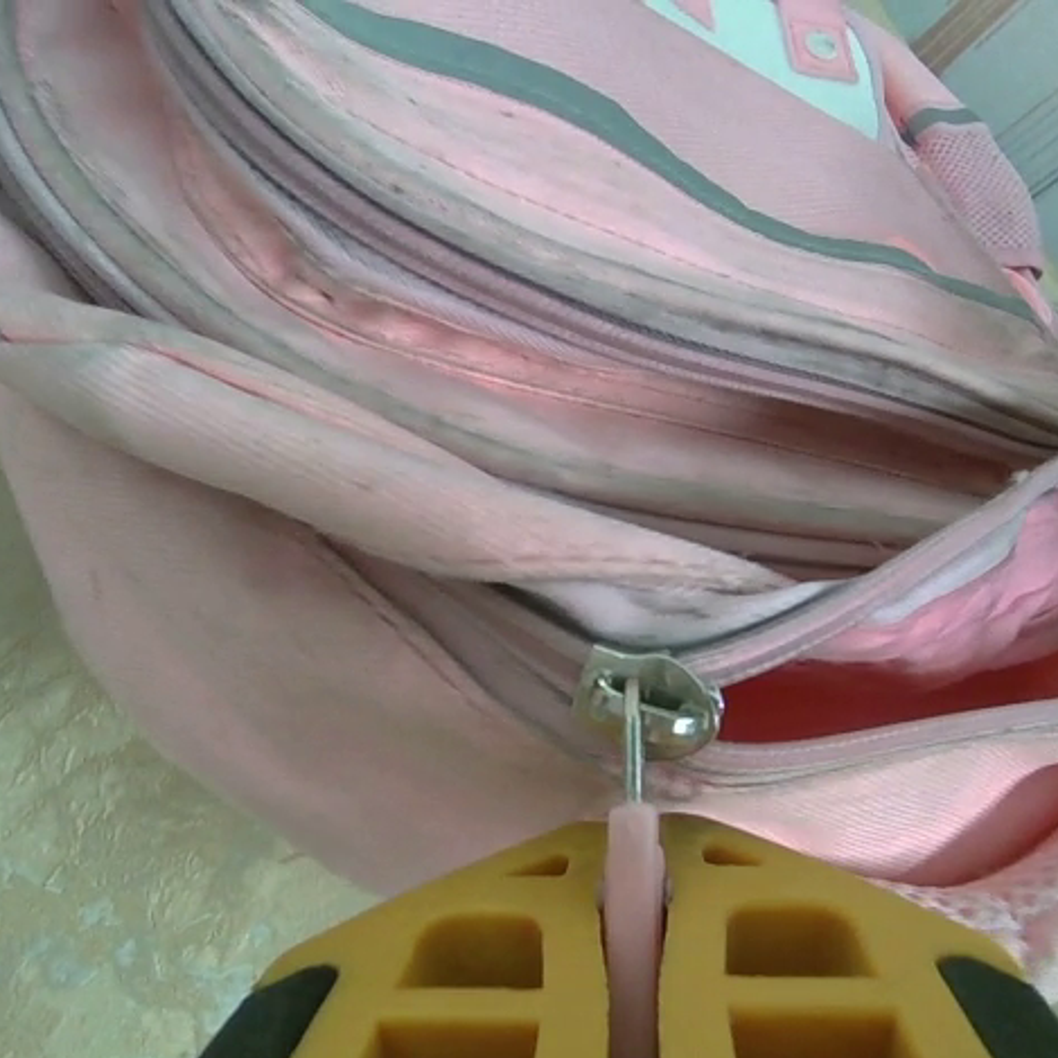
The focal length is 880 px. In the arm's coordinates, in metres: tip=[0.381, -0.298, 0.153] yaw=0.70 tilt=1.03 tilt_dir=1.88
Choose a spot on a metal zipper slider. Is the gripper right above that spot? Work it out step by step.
Metal zipper slider: pixel (648, 695)
Going straight down, the gripper lands at: (305, 913)
Gap right in the image ≈ -0.004 m
Gap up in the image ≈ 0.014 m
Image right, in the arm's axes = (cos(yaw), sin(yaw)) = (cos(0.70), sin(0.70)) = (0.765, 0.644)
Image up, in the arm's axes = (-sin(yaw), cos(yaw)) = (-0.644, 0.765)
Move = gap right × image right + gap up × image up = -0.004 × (0.765, 0.644) + 0.014 × (-0.644, 0.765) = (-0.012, 0.008) m
Target = tip + move = (0.381, -0.298) + (-0.012, 0.008) = (0.369, -0.290) m
Length of the move = √((-0.012)² + 0.008²) = 0.014 m
Lined up (within 0.02 m)? 0.014 < 0.02, so yes
